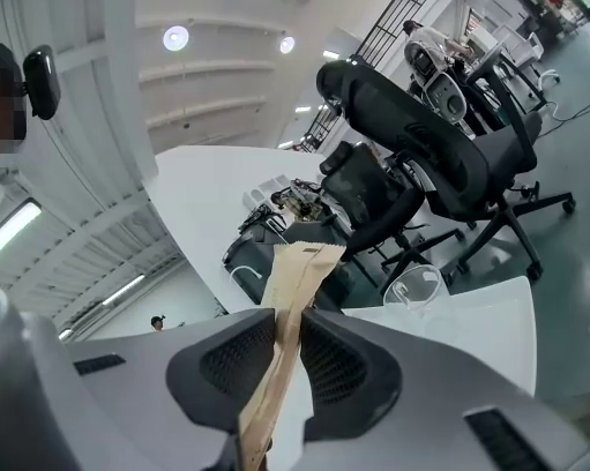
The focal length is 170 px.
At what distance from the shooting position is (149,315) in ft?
11.080

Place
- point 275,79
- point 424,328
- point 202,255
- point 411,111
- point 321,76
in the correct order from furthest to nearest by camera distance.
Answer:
point 275,79 → point 202,255 → point 321,76 → point 411,111 → point 424,328

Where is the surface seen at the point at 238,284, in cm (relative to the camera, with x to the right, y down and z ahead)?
(-56.7, 50.1, 169.0)

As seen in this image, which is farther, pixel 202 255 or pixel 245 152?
pixel 245 152

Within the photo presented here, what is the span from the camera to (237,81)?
4.181 metres

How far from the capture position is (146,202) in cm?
191.6

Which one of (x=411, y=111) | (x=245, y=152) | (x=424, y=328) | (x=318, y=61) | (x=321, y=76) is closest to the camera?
(x=424, y=328)

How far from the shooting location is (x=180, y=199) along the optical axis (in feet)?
5.953

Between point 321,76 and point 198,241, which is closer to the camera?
point 321,76

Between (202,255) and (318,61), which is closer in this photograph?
(202,255)

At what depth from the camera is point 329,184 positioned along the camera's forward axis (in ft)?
4.765

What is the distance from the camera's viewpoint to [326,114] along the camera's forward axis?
5.132 meters

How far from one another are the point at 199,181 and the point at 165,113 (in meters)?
3.342

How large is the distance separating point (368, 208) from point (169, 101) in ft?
18.352

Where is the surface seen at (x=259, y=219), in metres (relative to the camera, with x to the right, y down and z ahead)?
(-0.320, -0.138, 1.532)

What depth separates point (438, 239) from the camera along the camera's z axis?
92.3 centimetres

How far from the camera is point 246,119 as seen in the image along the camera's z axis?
5.563 meters

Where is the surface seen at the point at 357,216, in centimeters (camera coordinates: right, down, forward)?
(48.9, -14.5, 132.3)

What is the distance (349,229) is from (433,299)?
1.109 m

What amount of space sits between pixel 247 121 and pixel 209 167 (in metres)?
4.273

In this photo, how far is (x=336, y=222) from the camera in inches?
46.27

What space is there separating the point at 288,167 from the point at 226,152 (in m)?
1.278

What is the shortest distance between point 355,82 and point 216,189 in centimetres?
261.4
